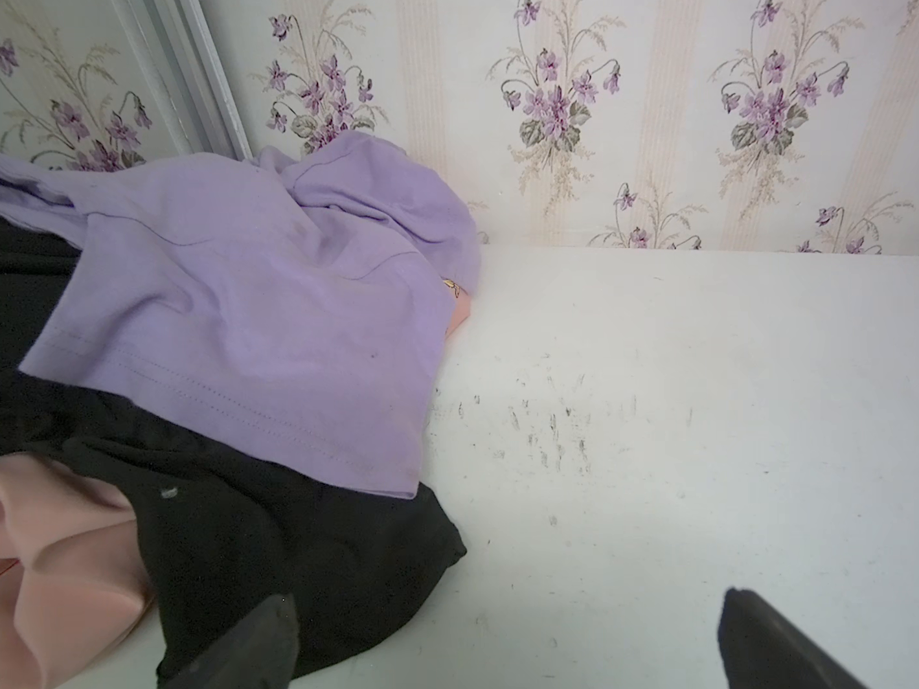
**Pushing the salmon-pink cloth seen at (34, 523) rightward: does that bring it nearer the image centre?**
yes

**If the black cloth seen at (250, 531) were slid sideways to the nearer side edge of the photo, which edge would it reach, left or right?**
left

